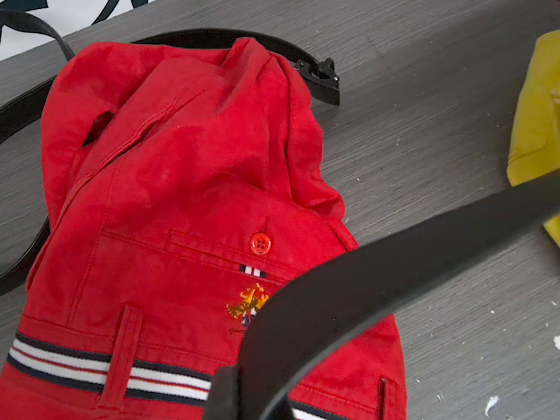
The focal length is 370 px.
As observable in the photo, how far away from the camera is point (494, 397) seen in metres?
0.310

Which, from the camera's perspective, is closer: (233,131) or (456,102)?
(233,131)

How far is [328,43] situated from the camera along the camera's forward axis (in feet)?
1.425

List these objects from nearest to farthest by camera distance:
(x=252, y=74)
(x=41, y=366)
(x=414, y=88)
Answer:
(x=41, y=366), (x=252, y=74), (x=414, y=88)

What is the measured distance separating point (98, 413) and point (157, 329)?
0.164 feet

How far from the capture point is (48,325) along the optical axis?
198mm

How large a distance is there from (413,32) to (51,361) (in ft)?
1.516

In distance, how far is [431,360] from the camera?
31.8 centimetres

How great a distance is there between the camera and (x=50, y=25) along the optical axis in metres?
0.430

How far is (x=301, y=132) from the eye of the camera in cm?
28.8

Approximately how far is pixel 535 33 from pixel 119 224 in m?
0.483

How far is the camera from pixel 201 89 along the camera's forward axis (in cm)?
26.4

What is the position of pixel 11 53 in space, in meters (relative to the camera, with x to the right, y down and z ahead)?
(-0.355, -0.195, 0.433)

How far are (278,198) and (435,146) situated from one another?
201 mm

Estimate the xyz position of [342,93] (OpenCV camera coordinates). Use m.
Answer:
(0.067, -0.122, 0.407)

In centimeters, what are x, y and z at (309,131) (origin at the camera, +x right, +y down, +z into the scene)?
(2.2, -5.9, 29.1)

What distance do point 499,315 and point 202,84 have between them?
300 mm

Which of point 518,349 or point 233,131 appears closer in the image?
point 233,131

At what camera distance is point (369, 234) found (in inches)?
13.89

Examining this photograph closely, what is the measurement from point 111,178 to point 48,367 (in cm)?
10.6

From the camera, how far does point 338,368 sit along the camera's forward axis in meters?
0.232

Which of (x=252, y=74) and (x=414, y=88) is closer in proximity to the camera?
(x=252, y=74)

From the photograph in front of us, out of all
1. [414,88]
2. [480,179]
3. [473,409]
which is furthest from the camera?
[414,88]
